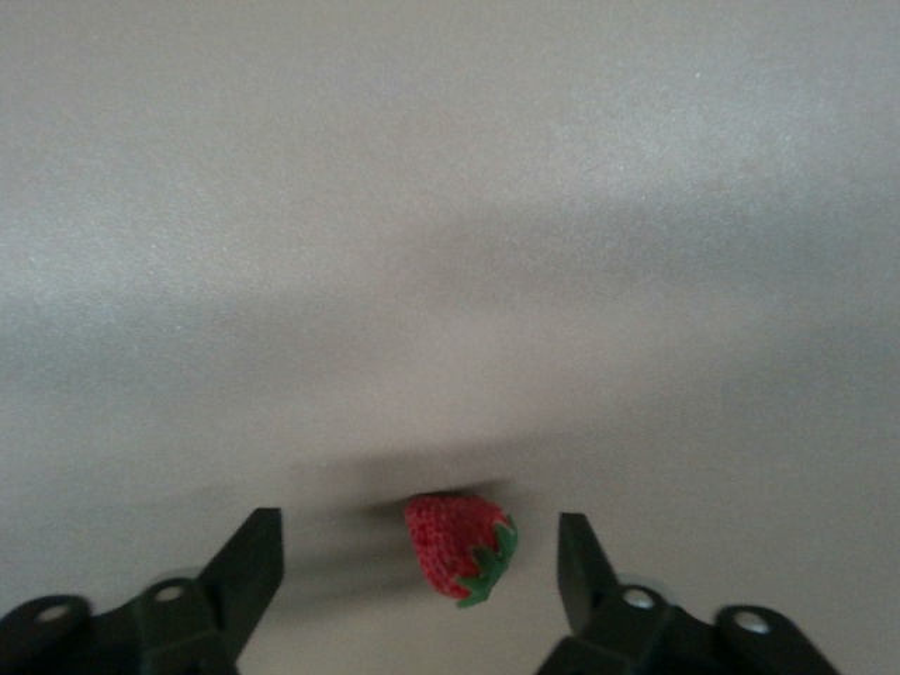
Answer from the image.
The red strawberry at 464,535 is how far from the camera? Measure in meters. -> The red strawberry at 464,535 has a depth from the camera of 0.162 meters.
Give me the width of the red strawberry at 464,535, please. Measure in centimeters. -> The width across the red strawberry at 464,535 works out to 3.6 centimeters.
